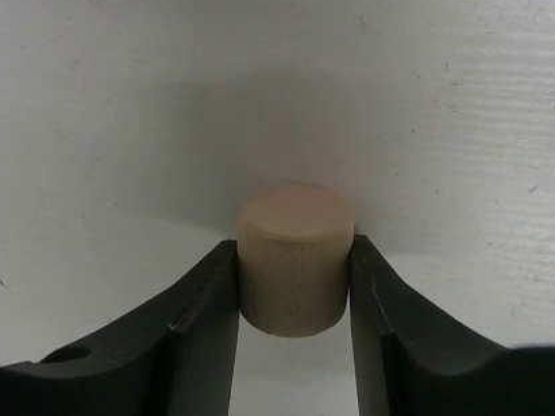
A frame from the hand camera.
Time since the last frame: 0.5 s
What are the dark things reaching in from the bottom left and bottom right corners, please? They are the two fingers of a gripper.
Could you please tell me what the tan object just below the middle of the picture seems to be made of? It seems to be made of wood.
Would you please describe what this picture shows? A pale tan, wooden-looking cylinder sits between the two dark fingers of a gripper, above or on a light grey surface with small dark marks.
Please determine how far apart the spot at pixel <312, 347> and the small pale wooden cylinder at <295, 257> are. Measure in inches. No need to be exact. 2
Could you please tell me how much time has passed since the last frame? It has been 0.5 s since the last frame.
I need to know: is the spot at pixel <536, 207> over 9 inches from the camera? No
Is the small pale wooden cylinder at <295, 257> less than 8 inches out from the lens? Yes
